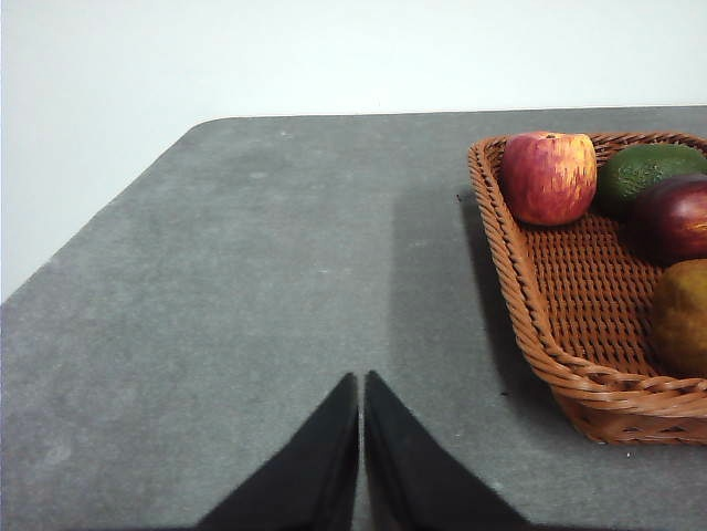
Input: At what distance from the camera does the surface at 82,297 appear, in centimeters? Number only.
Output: 35.9
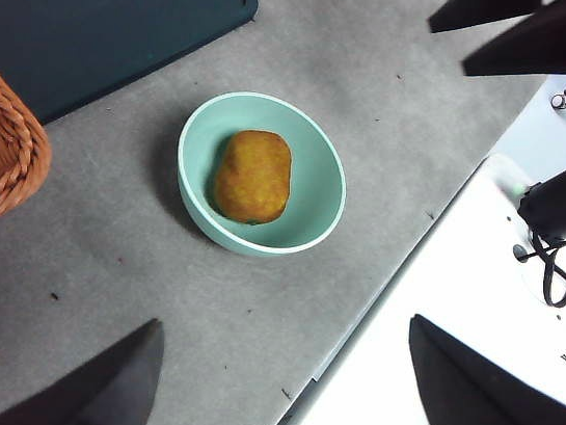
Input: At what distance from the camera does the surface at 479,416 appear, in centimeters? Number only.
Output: 8.5
